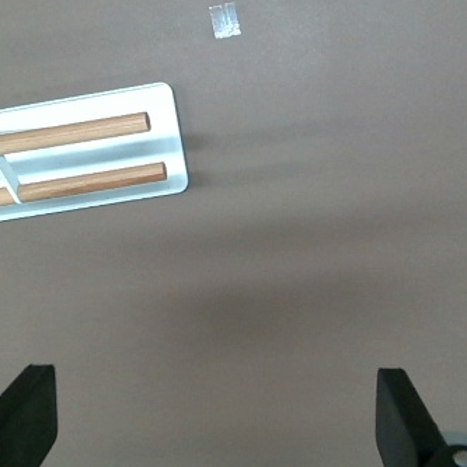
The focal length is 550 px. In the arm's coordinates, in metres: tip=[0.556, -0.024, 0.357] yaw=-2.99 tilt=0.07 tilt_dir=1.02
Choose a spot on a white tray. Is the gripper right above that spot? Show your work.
White tray: at (159, 145)
Where the gripper would land: (258, 185)
Gap right in the picture ~ -0.093 m
Gap up in the picture ~ 0.041 m
Picture right, in the arm's axes = (cos(yaw), sin(yaw)) = (cos(-2.99), sin(-2.99)) = (-0.989, -0.151)
Picture up, in the arm's axes = (-sin(yaw), cos(yaw)) = (0.151, -0.989)
Move = gap right * picture right + gap up * picture up = -0.093 * (-0.989, -0.151) + 0.041 * (0.151, -0.989) = (0.098, -0.027) m
New position = tip + move = (0.556, -0.024) + (0.098, -0.027) = (0.654, -0.051) m
Distance to move = sqrt(0.098**2 + (-0.027)**2) = 0.102 m
Lined up (within 0.02 m)? 0.102 >= 0.02, so no
